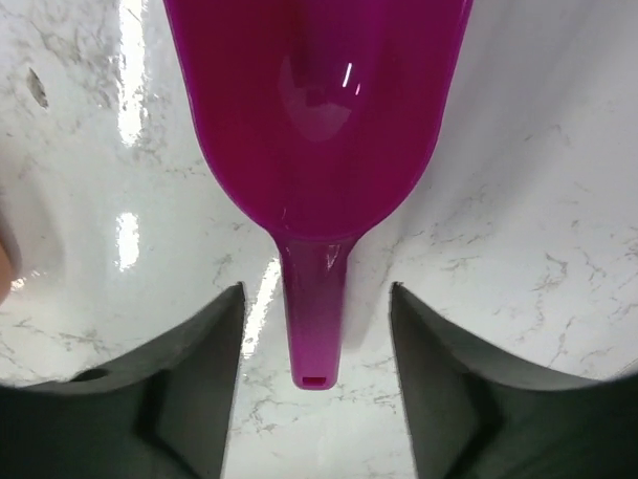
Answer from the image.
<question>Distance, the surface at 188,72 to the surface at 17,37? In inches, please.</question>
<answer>Close to 3 in.</answer>
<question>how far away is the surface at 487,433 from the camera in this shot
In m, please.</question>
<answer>Estimated at 0.06 m.</answer>
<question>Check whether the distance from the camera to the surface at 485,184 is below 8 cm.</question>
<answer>nope</answer>
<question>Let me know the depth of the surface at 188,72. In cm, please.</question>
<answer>Somewhere near 10 cm.</answer>
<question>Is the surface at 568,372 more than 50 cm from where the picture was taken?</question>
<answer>nope</answer>
